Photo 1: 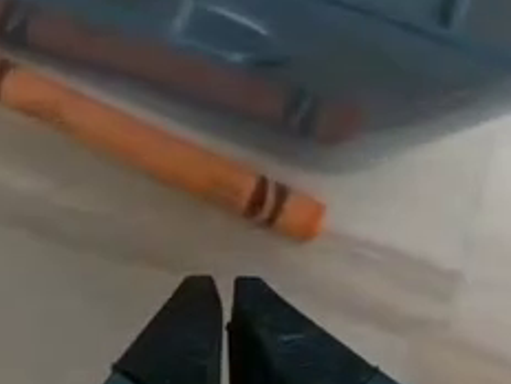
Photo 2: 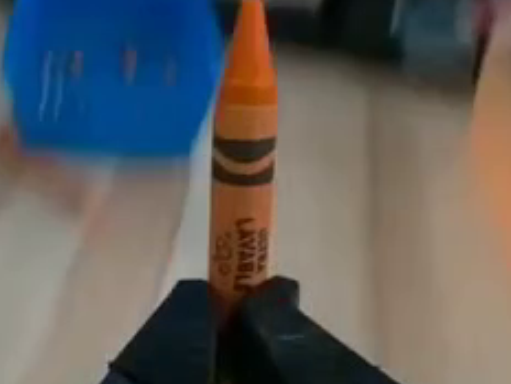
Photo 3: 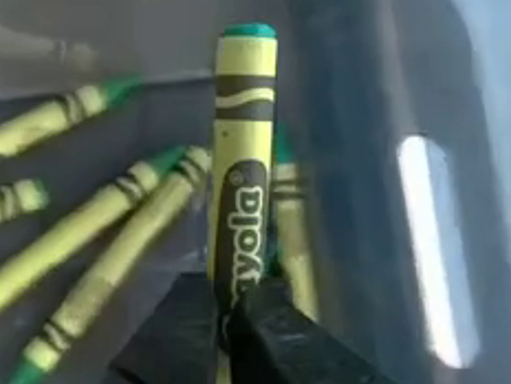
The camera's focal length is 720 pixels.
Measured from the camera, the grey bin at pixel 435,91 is 270 mm away.
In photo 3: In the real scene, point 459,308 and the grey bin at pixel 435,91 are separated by 78 mm, point to point.
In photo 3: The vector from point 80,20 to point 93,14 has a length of 5 mm.
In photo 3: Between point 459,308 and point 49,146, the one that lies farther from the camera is point 459,308.
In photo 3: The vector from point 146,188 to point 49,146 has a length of 31 mm.
